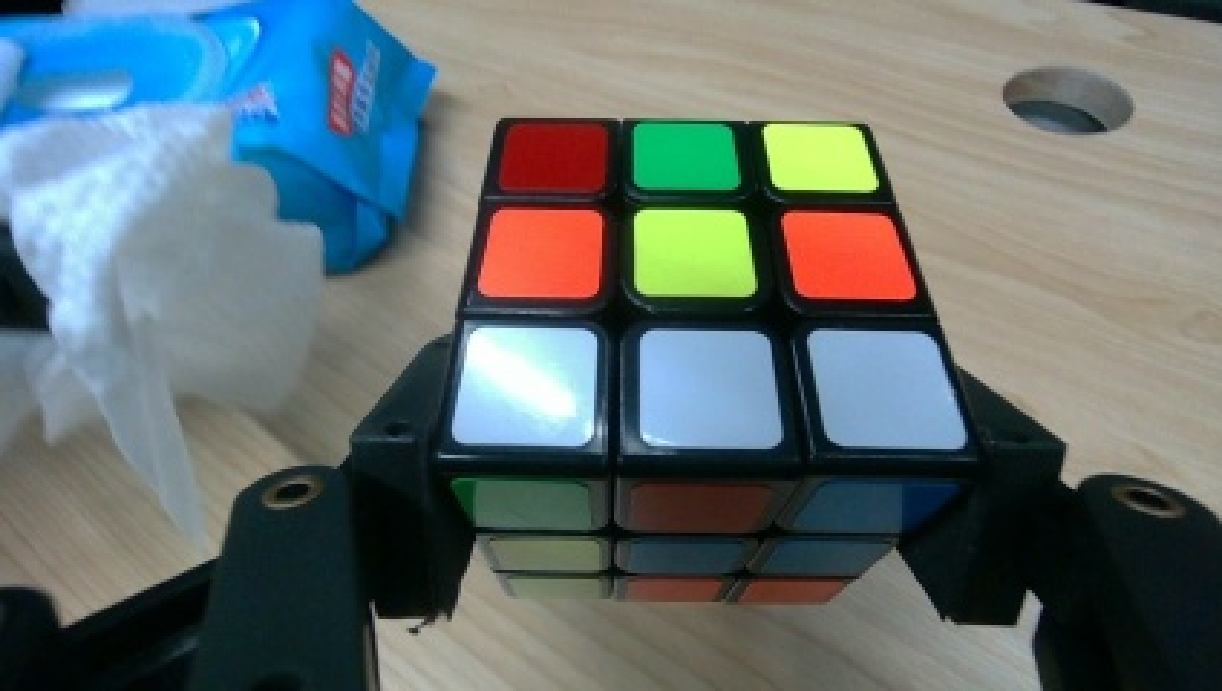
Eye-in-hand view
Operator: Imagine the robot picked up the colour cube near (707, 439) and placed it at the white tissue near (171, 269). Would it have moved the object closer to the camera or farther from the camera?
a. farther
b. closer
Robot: a.
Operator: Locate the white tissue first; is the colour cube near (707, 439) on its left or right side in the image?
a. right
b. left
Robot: a.
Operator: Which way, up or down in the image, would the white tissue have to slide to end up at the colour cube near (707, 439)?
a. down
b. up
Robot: a.
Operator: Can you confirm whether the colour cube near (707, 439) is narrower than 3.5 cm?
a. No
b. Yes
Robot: a.
